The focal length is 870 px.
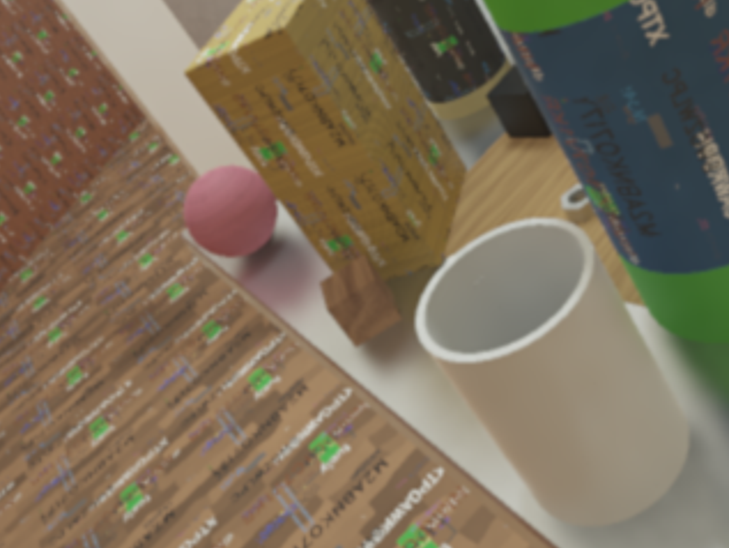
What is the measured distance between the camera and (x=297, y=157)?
18.65 inches

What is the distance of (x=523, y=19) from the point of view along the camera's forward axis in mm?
282

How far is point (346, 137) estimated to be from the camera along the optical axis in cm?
45.6

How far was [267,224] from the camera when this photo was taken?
0.62 metres

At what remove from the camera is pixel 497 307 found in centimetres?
34.3

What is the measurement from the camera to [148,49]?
169.1 cm

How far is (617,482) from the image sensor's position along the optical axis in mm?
309

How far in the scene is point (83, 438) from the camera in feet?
7.42
